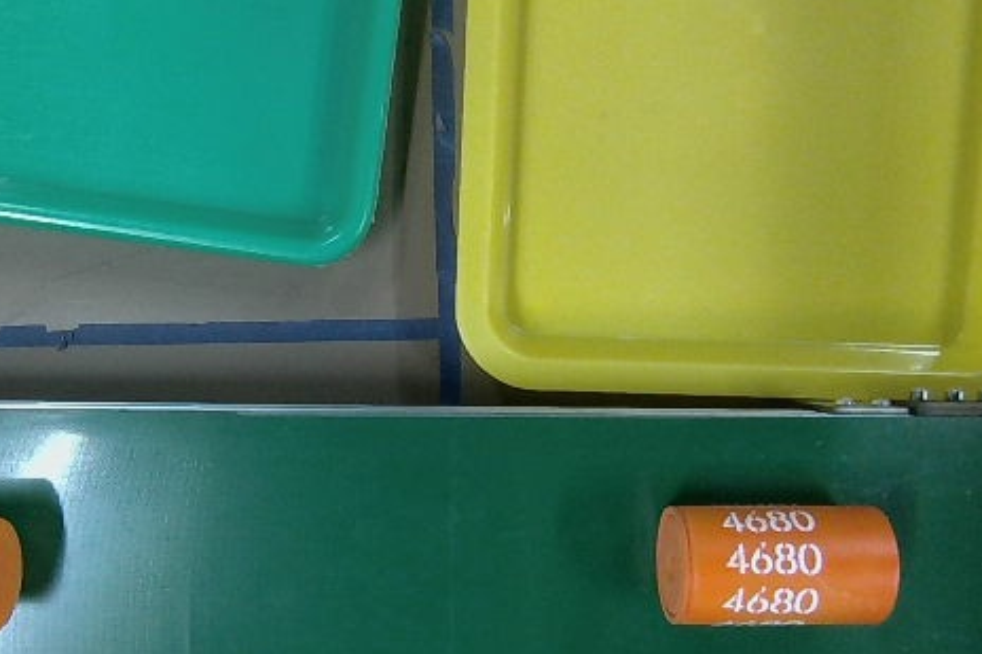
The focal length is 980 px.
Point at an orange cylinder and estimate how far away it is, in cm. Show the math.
Position in the image: (733, 564)
Edge pixels: (657, 565), (898, 565)
Apparent size = 898 - 657 = 241 px
Actual size: about 9.0 cm
Distance from the camera = focal length * actual size / apparent size = 980 * 9.0 / 241 = 36.6 cm
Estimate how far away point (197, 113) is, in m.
0.448
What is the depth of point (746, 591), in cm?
37.3
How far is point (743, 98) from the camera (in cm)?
44.7
